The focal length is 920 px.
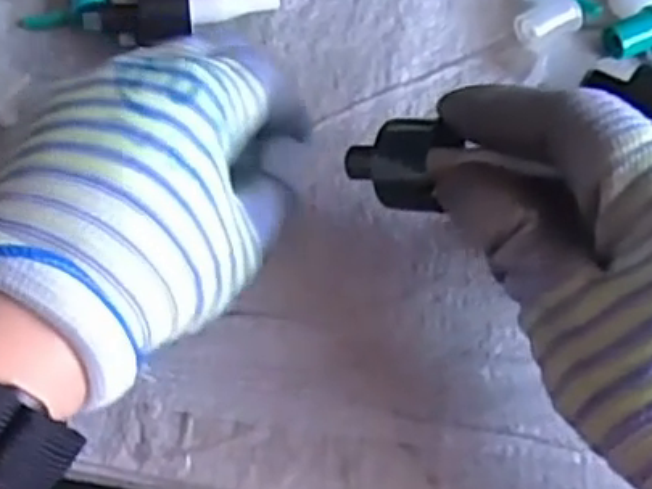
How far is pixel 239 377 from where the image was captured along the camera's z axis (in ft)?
1.100

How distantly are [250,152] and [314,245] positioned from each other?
4.3cm

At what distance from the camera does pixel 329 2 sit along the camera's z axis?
38.3cm

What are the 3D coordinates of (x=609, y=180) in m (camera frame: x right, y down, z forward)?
(0.073, -0.017, 0.255)

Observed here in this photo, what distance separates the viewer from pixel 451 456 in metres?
0.336

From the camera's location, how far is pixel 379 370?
0.342 metres

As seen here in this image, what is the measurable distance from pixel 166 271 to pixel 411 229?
4.97 inches

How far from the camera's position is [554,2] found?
383mm

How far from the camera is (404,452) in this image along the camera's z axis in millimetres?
334

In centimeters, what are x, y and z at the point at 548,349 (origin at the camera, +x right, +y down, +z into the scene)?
(5.9, 2.8, 26.5)

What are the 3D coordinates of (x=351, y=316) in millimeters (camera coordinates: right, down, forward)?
(9, 26, 345)

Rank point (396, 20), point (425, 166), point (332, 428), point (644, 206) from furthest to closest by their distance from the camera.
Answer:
point (396, 20), point (332, 428), point (425, 166), point (644, 206)

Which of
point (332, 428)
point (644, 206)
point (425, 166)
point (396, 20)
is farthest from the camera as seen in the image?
point (396, 20)

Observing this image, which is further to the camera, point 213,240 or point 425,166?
point 425,166

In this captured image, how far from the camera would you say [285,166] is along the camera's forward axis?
350 millimetres

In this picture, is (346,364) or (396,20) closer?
(346,364)

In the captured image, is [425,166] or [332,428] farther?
[332,428]

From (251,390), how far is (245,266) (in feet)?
0.215

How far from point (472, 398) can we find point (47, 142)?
7.01 inches

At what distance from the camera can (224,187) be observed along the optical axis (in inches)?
10.85

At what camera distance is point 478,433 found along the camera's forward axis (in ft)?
1.120

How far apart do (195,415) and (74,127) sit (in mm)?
120

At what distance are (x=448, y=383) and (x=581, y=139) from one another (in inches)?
4.58
